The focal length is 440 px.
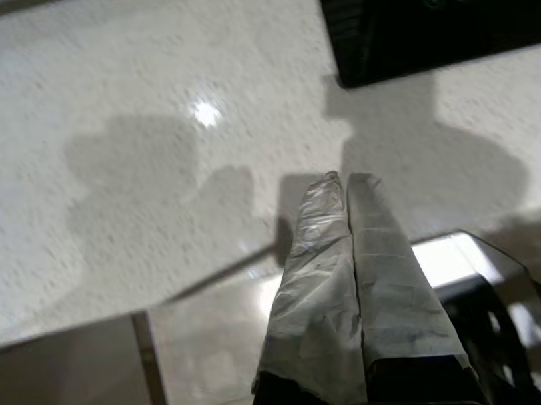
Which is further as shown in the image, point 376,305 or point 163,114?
point 163,114

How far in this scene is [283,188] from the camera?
277 mm

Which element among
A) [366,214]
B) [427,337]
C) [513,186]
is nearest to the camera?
[427,337]

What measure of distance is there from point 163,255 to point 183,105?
3.87 inches

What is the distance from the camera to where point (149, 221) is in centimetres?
28.5

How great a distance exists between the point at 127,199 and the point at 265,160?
0.09 metres

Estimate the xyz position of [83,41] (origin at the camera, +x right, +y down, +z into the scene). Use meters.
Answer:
(-0.124, -0.107, 0.301)

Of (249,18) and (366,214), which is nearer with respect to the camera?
(366,214)

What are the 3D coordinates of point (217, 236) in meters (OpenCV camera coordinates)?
(-0.033, 0.022, 0.279)

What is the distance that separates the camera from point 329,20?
27.8 cm

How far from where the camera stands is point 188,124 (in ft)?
0.94

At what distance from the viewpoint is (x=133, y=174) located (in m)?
0.29

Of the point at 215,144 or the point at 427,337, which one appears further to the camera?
the point at 215,144

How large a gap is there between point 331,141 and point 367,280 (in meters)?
0.19

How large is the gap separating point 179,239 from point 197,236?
0.039 ft

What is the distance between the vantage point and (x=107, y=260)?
0.29 metres

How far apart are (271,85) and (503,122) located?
0.492 ft

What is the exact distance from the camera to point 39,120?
300 millimetres

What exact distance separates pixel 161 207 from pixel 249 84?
3.85 inches

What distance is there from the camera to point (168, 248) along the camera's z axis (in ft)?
0.93

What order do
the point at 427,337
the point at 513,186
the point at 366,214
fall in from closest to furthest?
the point at 427,337
the point at 366,214
the point at 513,186

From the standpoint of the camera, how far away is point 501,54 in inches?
10.53

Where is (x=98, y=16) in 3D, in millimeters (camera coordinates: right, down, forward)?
(-114, -124, 301)
